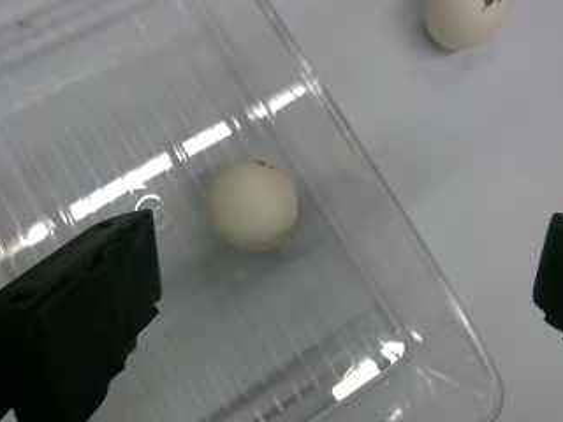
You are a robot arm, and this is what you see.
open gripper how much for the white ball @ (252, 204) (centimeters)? About 4.1 centimeters.
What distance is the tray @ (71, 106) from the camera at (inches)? About 7.5 inches.
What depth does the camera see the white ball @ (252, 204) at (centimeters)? About 16.9 centimeters.
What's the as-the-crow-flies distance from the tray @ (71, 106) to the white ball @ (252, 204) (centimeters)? About 10.9 centimeters.
